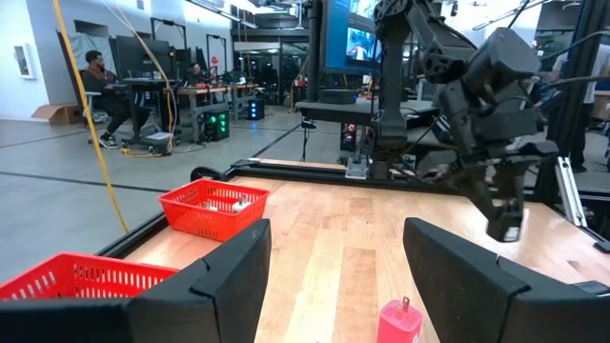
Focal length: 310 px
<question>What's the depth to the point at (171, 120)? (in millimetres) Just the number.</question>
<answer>4296</answer>
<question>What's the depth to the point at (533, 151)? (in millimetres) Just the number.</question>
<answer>403</answer>
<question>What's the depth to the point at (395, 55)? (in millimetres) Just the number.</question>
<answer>663</answer>
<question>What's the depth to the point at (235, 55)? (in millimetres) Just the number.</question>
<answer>5171</answer>
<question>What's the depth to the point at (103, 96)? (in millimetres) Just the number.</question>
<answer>3958</answer>
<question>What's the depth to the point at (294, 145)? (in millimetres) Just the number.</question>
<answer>4027</answer>
